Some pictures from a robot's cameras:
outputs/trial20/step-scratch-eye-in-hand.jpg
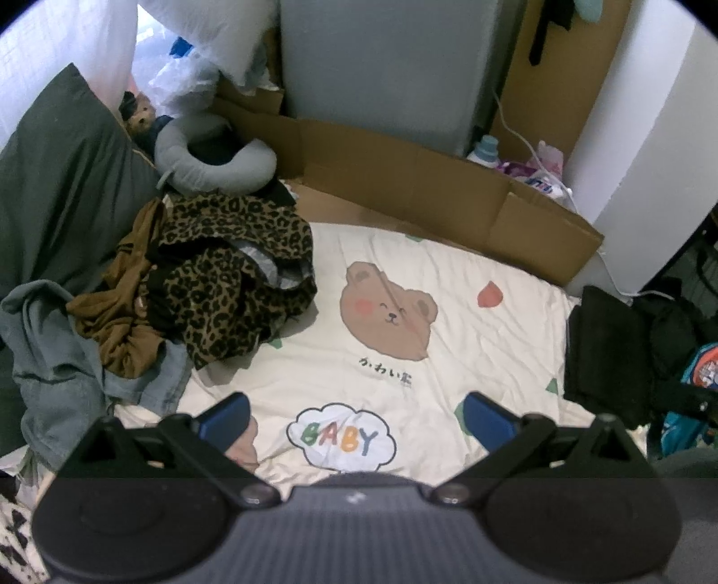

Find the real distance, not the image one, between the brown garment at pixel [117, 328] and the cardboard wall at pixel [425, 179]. approximately 705 millimetres
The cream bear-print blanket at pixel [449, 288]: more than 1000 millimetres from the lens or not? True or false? false
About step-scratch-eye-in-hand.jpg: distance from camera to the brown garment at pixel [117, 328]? approximately 497 millimetres
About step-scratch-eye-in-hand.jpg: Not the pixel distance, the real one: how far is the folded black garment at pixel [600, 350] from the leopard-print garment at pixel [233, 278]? approximately 752 millimetres
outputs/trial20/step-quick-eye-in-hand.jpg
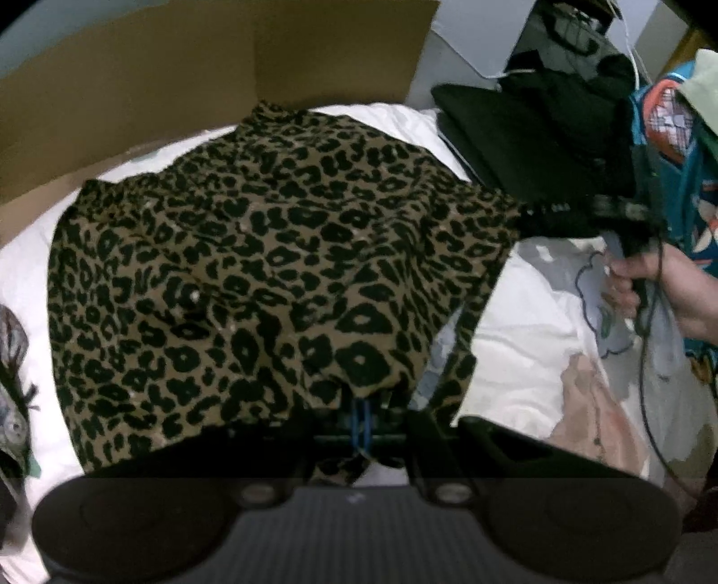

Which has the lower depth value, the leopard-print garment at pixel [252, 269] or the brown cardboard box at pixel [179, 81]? the leopard-print garment
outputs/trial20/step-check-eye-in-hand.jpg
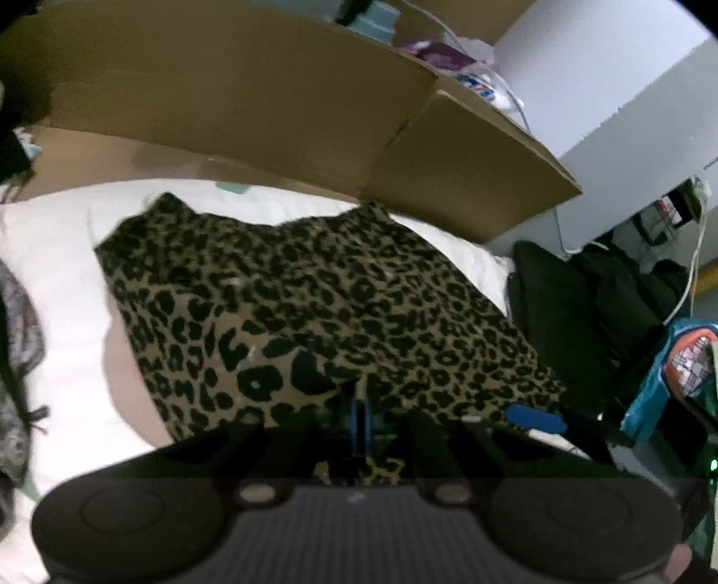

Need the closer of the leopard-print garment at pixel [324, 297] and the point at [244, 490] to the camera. the point at [244, 490]
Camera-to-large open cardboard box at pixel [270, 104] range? approximately 302 millimetres
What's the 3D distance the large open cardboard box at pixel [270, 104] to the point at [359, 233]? approximately 181 millimetres
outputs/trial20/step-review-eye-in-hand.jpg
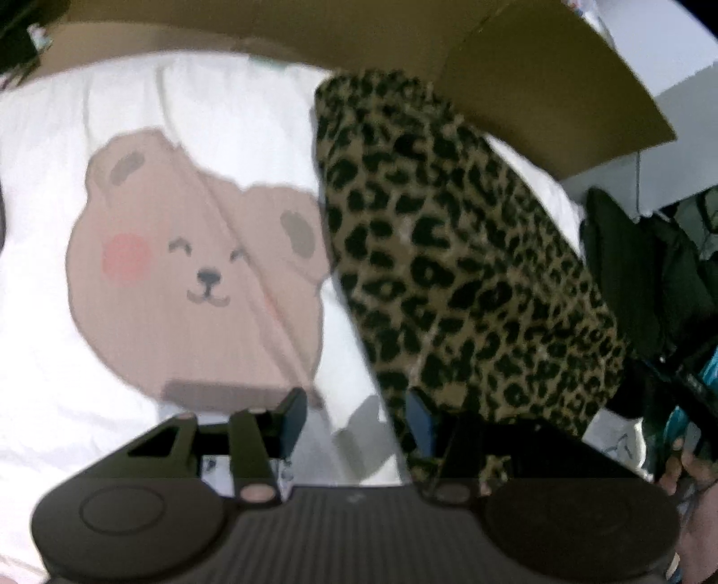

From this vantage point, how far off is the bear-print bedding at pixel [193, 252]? approximately 191 millimetres
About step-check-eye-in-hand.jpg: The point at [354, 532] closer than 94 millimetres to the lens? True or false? true
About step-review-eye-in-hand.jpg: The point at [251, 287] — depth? approximately 204 millimetres
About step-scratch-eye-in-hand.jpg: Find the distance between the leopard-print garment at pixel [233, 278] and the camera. approximately 506 millimetres
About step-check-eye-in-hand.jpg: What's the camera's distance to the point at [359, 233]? approximately 367 millimetres
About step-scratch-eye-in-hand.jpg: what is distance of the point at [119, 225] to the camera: approximately 554 millimetres
